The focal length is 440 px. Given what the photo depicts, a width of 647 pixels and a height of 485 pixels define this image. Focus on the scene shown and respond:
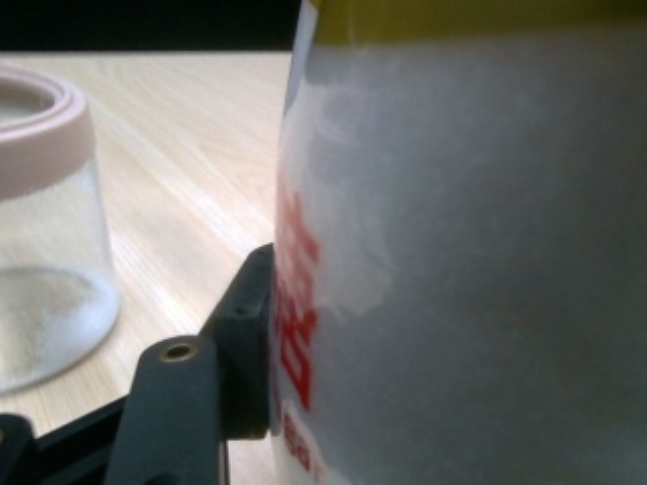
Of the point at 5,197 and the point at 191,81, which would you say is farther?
the point at 191,81

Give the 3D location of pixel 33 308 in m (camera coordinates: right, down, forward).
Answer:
(-0.095, 0.022, 0.150)

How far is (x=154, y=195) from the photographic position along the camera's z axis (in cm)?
28.7

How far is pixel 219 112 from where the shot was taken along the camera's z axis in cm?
42.4

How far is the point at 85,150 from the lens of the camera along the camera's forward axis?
145mm

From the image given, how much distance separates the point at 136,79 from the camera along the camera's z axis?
0.467 m

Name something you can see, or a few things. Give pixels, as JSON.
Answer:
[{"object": "white-and-red plastic pouch", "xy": [530, 263]}]

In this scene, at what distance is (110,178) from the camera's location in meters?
0.296

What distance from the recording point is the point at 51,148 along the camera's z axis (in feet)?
0.425

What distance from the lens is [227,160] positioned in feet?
1.126

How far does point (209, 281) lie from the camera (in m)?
0.226

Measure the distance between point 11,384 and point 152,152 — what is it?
0.696ft

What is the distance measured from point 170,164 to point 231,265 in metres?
0.126

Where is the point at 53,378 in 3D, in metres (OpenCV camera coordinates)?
(-0.100, 0.051, 0.169)

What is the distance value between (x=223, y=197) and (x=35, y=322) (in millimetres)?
158

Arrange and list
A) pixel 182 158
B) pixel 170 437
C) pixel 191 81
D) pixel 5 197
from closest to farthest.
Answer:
pixel 170 437 → pixel 5 197 → pixel 182 158 → pixel 191 81

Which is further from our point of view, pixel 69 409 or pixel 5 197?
pixel 69 409

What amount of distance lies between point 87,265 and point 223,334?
0.363ft
